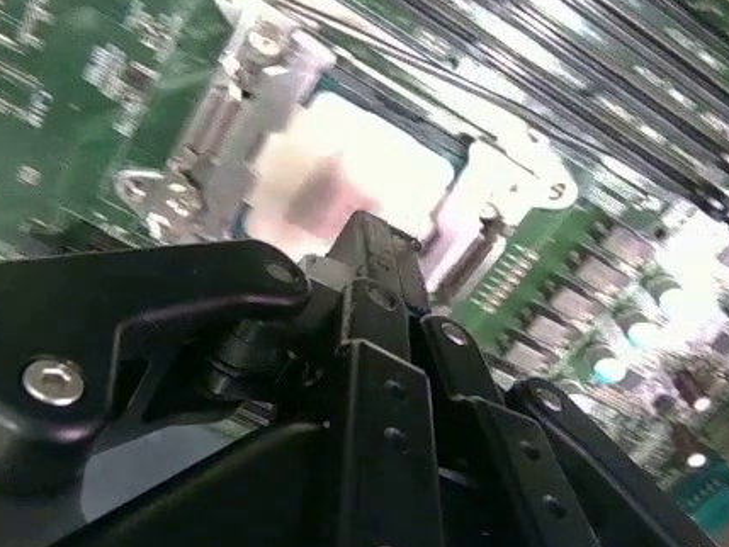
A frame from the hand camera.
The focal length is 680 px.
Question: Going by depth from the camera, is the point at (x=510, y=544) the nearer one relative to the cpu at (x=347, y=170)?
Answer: Yep

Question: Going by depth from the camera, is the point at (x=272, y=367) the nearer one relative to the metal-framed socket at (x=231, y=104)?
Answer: Yep

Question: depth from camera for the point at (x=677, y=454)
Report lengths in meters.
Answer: 0.224 meters

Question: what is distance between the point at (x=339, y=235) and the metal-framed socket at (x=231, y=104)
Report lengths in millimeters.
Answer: 42 millimeters

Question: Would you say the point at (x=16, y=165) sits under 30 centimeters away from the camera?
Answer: Yep

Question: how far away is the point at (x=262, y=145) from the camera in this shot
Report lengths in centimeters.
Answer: 16.5 centimeters

